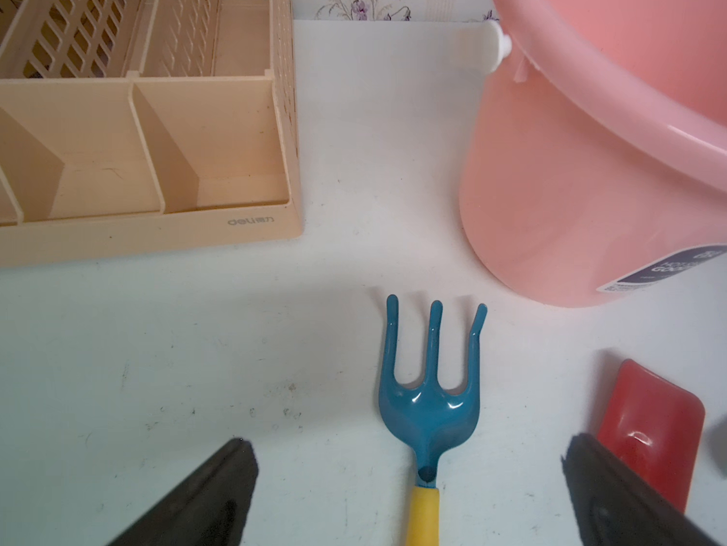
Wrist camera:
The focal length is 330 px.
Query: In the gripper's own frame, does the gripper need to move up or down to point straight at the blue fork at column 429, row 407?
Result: down
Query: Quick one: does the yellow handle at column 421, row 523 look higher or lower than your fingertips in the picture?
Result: lower
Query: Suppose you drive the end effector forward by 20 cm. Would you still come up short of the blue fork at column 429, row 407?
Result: no
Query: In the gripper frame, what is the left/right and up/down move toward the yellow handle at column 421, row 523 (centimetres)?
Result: 0.5 cm right, then 12.3 cm down
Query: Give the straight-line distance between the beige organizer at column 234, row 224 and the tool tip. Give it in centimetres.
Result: approx. 20.6 cm
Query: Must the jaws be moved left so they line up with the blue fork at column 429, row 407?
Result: no
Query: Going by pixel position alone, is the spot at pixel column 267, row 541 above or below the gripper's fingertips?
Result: below
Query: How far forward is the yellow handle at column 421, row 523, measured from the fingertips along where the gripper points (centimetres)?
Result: approx. 4.4 cm
